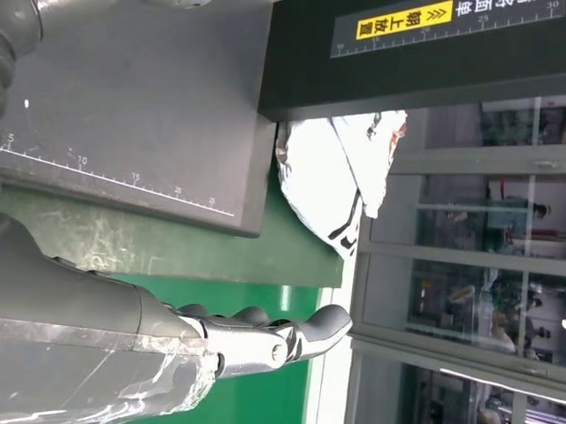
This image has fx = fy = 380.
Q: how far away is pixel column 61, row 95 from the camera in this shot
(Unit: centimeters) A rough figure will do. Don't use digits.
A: Twenty-six centimetres
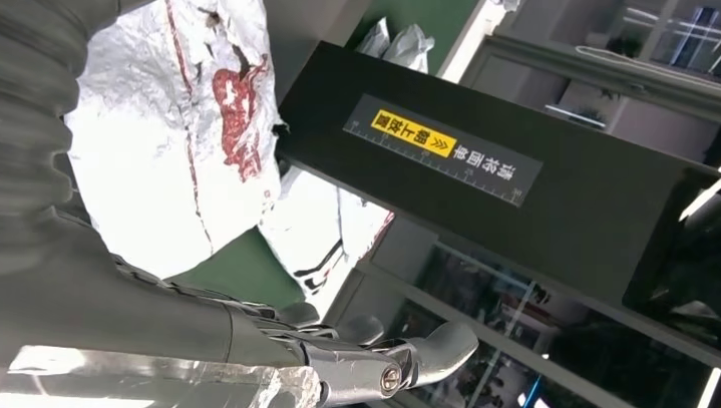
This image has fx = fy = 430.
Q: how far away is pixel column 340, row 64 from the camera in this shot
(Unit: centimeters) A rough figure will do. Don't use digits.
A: Forty-nine centimetres
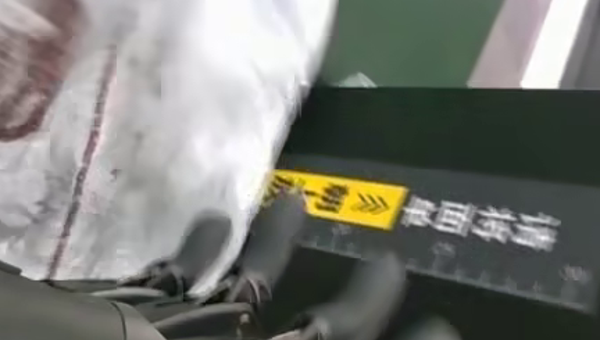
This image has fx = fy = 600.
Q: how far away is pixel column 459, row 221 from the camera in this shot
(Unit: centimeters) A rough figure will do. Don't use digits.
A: Twenty-three centimetres
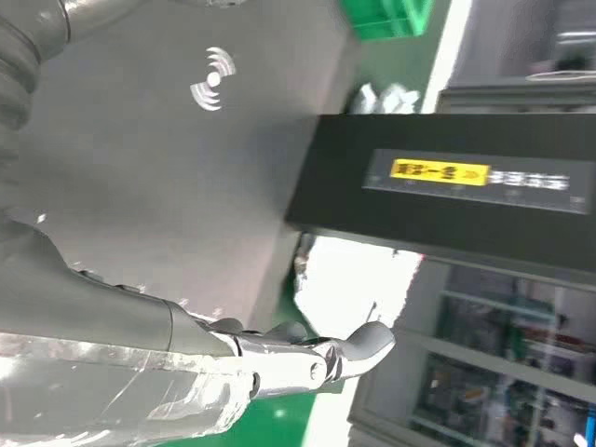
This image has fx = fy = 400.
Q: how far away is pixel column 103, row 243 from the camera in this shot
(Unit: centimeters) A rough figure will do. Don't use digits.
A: Twenty-eight centimetres
